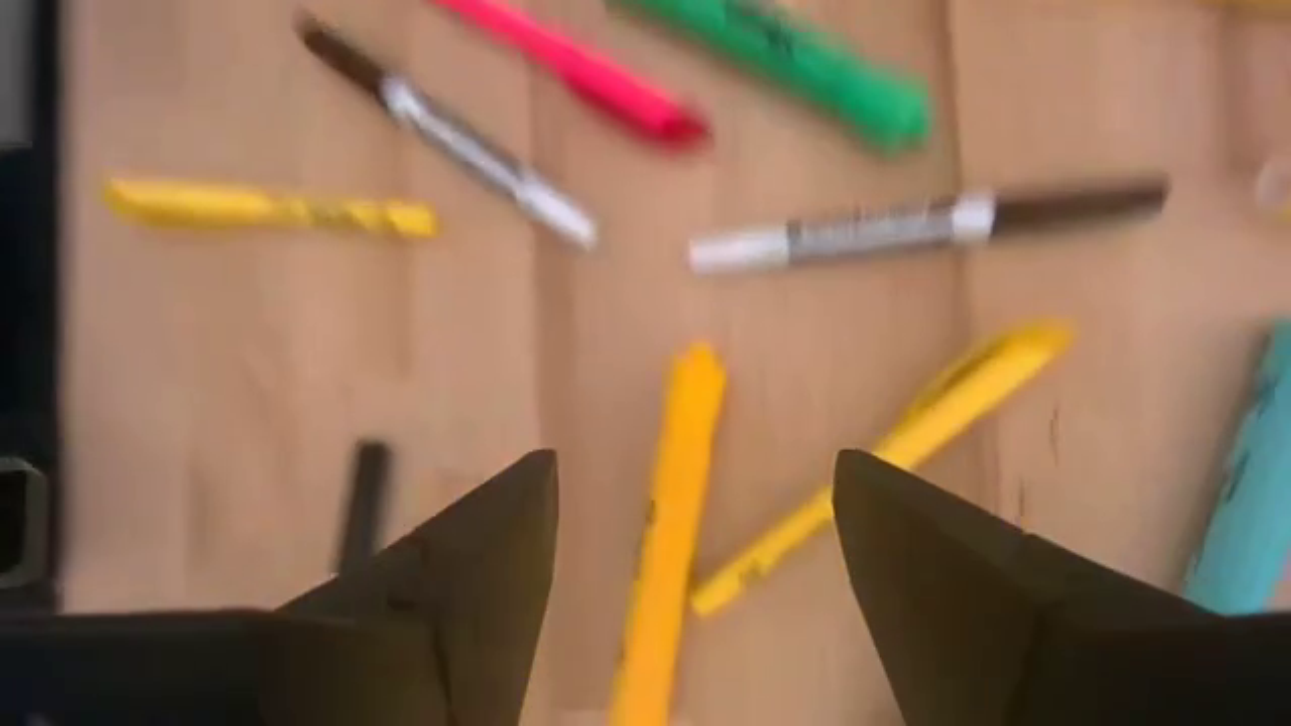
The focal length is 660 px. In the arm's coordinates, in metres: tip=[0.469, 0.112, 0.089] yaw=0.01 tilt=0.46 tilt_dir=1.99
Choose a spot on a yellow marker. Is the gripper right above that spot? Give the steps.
Yellow marker: pixel (676, 454)
Going straight down, the gripper lands at: (733, 445)
Offset right in the image ≈ -0.016 m
Offset up in the image ≈ -0.003 m
Image right, in the arm's axes = (cos(yaw), sin(yaw)) = (cos(0.01), sin(0.01)) = (1.000, 0.010)
Image up, in the arm's axes = (-sin(yaw), cos(yaw)) = (-0.010, 1.000)
Move = offset right · image right + offset up · image up = -0.016 · (1.000, 0.010) + (-0.003) · (-0.010, 1.000) = (-0.016, -0.003) m
New position = tip + move = (0.469, 0.112) + (-0.016, -0.003) = (0.453, 0.109) m
Distance to move = √((-0.016)² + (-0.003)²) = 0.016 m
Lined up (within 0.02 m)? 0.016 < 0.02, so yes
